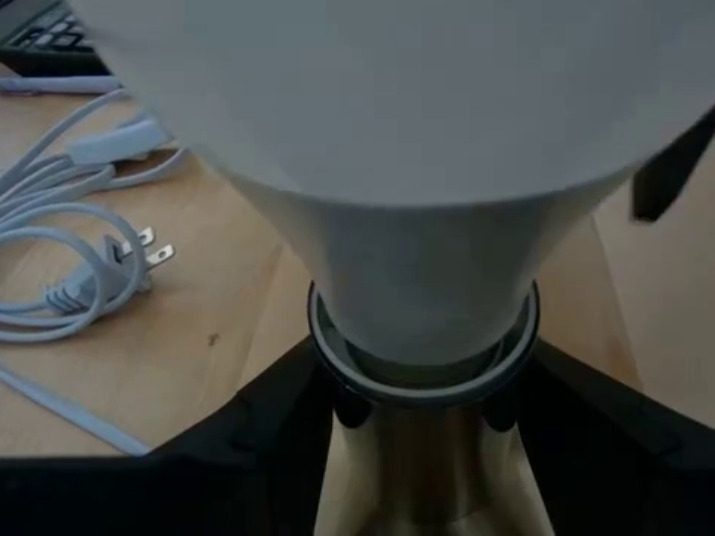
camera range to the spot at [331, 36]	0.042 m
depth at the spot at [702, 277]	0.161 m
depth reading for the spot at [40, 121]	0.326 m
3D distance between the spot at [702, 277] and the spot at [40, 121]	0.381 m
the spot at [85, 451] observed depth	0.155 m
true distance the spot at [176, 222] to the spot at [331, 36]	0.203 m
